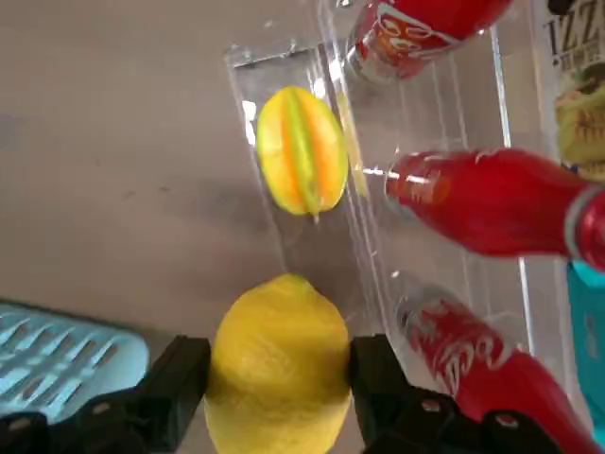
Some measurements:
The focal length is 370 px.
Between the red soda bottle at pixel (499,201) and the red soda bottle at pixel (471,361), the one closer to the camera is the red soda bottle at pixel (499,201).
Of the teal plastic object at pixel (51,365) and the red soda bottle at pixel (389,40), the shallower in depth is the red soda bottle.
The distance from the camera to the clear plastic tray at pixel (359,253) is thirty-six centimetres.
